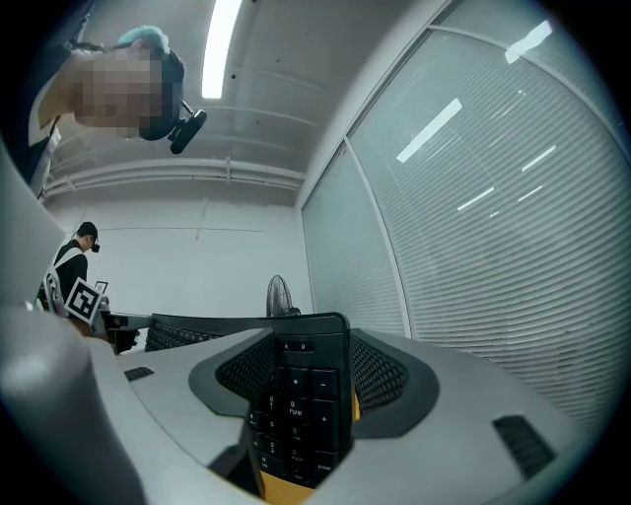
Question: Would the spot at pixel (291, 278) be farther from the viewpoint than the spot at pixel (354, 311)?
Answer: yes

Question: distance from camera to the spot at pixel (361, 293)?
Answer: 0.82 m

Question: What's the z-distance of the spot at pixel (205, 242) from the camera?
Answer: 1.31 m

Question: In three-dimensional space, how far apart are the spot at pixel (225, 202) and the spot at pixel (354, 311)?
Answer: 1.74 m

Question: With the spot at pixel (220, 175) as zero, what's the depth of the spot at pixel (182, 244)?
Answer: -0.33 m

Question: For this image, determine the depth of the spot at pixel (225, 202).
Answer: 1.54 m

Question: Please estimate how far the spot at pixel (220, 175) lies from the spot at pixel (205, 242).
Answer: 0.89 m

